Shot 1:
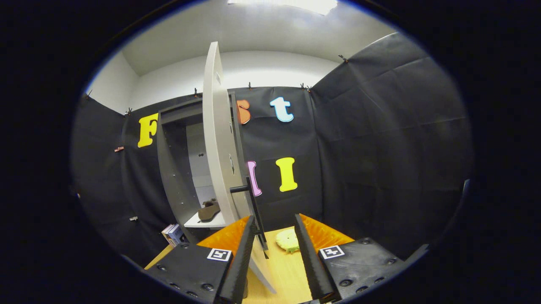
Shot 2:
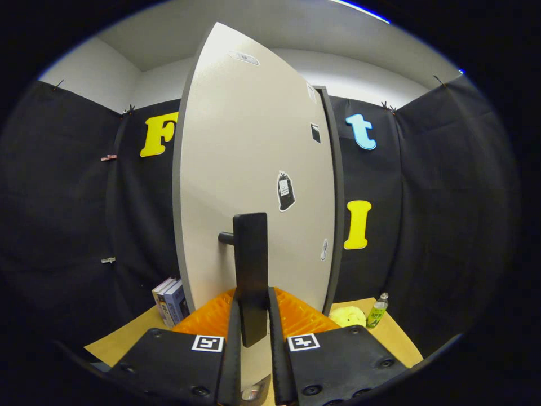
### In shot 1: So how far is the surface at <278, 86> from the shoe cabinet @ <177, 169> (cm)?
about 124.0 centimeters

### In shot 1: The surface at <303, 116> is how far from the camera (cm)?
about 126.1 centimeters

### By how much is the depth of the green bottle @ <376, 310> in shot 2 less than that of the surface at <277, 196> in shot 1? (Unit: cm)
65.3 centimeters

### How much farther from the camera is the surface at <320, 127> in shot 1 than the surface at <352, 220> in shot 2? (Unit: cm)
24.0 centimeters

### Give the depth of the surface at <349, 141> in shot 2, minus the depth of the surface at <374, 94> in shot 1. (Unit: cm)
40.8 centimeters

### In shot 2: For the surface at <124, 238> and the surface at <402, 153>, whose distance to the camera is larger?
the surface at <402, 153>

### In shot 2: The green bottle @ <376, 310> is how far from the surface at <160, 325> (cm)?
about 89.7 centimeters

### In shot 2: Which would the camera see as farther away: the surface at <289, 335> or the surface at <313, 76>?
the surface at <313, 76>

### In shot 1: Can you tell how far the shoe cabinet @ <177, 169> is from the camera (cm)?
about 60.4 centimeters

